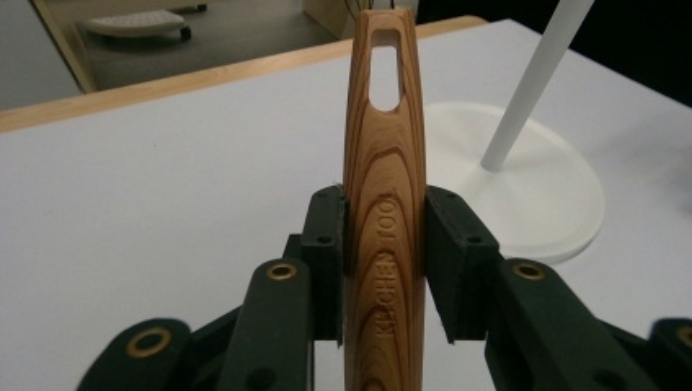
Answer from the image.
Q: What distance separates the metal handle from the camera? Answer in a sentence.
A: I can't tell, because I don't see any metal handle.
